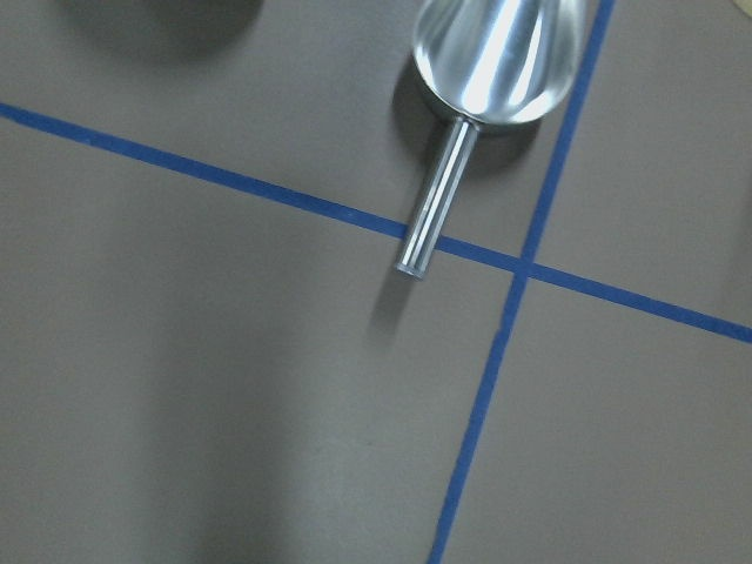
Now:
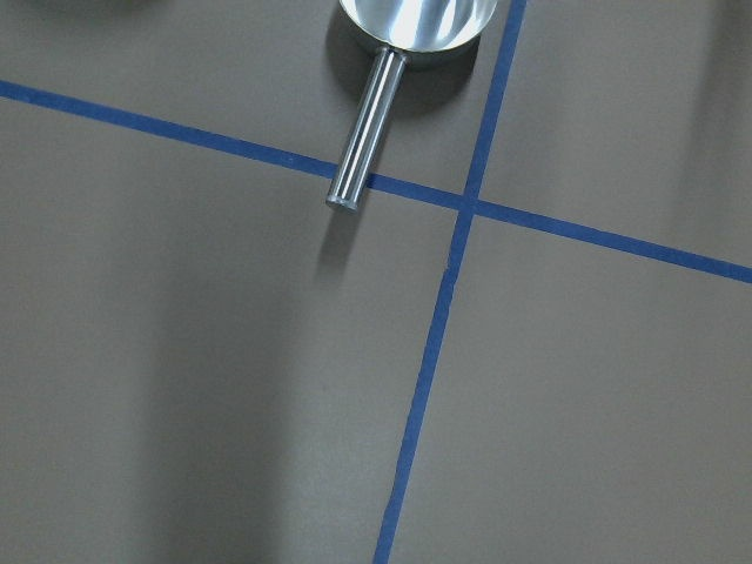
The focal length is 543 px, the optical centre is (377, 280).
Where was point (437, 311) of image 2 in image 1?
[488, 373]
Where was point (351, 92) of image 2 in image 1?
[415, 150]
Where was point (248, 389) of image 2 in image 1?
[296, 441]
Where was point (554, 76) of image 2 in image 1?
[615, 145]
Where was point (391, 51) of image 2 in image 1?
[466, 120]
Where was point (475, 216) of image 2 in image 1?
[530, 279]
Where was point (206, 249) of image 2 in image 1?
[262, 300]
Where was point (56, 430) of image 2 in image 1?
[103, 474]
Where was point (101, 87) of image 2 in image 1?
[165, 132]
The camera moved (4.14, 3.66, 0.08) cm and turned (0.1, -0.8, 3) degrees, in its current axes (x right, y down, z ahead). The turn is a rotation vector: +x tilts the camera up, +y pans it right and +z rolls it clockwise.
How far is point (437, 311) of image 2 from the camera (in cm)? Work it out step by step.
Same point in image 1: (488, 373)
Lens distortion: small
Corrected for the turn = (488, 373) rotated by (-0.1, 0.8, -3) degrees = (501, 368)
Disparity in x = 501 - 437 = 64 px
Pixels from centre = 501 - 377 = 124 px
Depth = (focal length × move right - pixels from centre × move ahead) / disparity = (543 × 4.14 - 124 × 0.08) / 64 = (2248.02 - 9.92) / 64 = 2238.1 / 64 = 35.0 cm
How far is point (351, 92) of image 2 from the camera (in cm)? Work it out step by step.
Same point in image 1: (415, 150)
Lens distortion: small
Corrected for the turn = (415, 150) rotated by (-0.1, 0.8, -3) degrees = (416, 149)
Disparity in x = 416 - 351 = 65 px
Pixels from centre = 416 - 377 = 39 px
Depth = (focal length × move right - pixels from centre × move ahead) / disparity = (543 × 4.14 - 39 × 0.08) / 65 = (2248.02 - 3.12) / 65 = 2244.9 / 65 = 34.5 cm
